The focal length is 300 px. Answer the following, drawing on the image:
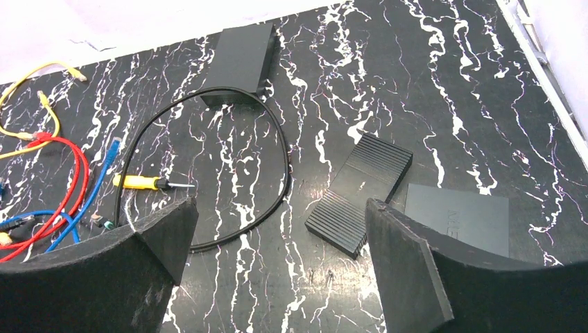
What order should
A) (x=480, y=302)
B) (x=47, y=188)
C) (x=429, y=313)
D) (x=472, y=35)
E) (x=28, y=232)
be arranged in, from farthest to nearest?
(x=47, y=188) > (x=28, y=232) > (x=472, y=35) > (x=429, y=313) > (x=480, y=302)

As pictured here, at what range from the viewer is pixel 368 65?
46.4 centimetres

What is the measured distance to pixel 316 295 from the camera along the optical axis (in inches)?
13.13

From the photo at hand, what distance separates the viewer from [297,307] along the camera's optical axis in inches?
13.09

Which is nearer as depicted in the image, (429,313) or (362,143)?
(429,313)

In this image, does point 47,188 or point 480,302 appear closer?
point 480,302

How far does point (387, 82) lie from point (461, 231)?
237 millimetres

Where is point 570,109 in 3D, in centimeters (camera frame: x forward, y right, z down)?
(37.0, 34.3, -7.4)

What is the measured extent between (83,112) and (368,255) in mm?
591

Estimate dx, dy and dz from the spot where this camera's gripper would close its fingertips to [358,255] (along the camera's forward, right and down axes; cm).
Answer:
(19.3, 8.0, 8.0)

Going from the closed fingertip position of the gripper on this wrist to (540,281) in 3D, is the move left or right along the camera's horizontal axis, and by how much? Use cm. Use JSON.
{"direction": "right", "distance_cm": 4.5}

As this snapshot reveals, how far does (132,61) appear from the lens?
621 millimetres

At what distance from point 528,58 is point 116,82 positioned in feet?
2.31

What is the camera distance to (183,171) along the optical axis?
0.46 m

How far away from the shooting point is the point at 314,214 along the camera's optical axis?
350 millimetres

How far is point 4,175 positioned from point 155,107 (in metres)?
0.31

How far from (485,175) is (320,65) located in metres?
0.29

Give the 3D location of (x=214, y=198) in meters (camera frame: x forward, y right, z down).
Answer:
(0.422, -0.112, 0.041)

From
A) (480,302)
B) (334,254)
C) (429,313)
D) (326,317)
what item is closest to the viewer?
(480,302)

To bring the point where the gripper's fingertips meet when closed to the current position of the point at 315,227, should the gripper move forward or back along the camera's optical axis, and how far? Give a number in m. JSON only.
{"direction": "forward", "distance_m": 0.191}

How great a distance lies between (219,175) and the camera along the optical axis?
437 mm

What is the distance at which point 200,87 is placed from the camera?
0.53 meters

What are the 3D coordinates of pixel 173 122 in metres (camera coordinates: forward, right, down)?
(0.510, -0.207, -0.080)

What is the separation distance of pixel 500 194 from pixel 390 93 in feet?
0.63

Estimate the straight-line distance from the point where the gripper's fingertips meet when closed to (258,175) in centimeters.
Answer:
27.6

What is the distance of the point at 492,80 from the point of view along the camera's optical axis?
1.314 feet
